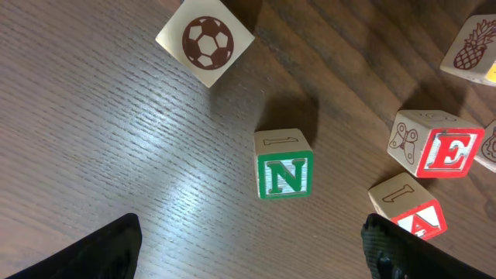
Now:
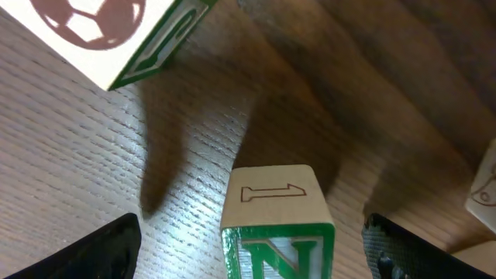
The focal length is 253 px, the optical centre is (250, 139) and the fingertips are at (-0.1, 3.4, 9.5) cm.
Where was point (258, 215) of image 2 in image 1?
[274, 150]
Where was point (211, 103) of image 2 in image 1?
[244, 94]
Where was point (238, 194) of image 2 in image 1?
[262, 142]
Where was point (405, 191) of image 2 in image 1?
[354, 143]
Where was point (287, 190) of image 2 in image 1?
[287, 139]
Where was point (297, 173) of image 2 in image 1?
[292, 132]
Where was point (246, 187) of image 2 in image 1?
[266, 139]
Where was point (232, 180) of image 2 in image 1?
[257, 137]
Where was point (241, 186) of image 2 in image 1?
[263, 139]
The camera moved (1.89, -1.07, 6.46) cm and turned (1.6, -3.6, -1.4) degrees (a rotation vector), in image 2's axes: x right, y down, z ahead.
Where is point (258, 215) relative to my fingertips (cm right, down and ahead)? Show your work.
Match in image 1: (274, 150)
Lens distortion: small
With the camera's turn undone = (274, 150) rotated by (-1.6, 3.6, 1.4) degrees = (290, 158)
Disparity in y = 158 - 215 = -57 px
Pixels from centre = 158 - 139 = 19 px
Depth = (focal length * move down - pixels from centre * move ahead) / disparity = (253 * (-1.07) - 19 * 6.46) / (-57) = (-270.71 - 122.74) / (-57) = -393.45 / (-57) = 6.9 cm
Right of the camera = (x - centre x) * depth / focal length = (258 - 250) * 6.9 / 253 = 0.2 cm
Down from the camera = (y - centre y) * depth / focal length = (215 - 139) * 6.9 / 253 = 2.1 cm
From the fingertips = (right, down, depth) - fingertips = (0.2, 2.1, 6.9) - (-0.1, 3.4, 9.5) = (0.3, -1.3, -2.6) cm
Between the fingers? no
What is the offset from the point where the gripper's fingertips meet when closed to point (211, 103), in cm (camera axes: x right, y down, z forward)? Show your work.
Match in image 1: (244, 94)
Lens distortion: small
With the camera's turn undone = (244, 94) rotated by (-1.6, 3.6, 1.4) degrees = (261, 101)
Disparity in x = 261 - 211 = 50 px
Pixels from centre = 261 - 250 = 11 px
Depth = (focal length * move right - pixels from centre * move ahead) / disparity = (253 * 1.89 - 11 * 6.46) / 50 = (478.17 - 71.06) / 50 = 407.11 / 50 = 8.1 cm
Right of the camera = (x - centre x) * depth / focal length = (211 - 250) * 8.1 / 253 = -1.2 cm
Down from the camera = (y - centre y) * depth / focal length = (103 - 139) * 8.1 / 253 = -1.2 cm
From the fingertips = (right, down, depth) - fingertips = (-1.2, -1.2, 8.1) - (-0.1, 3.4, 9.5) = (-1.1, -4.6, -1.4) cm
Between the fingers? no
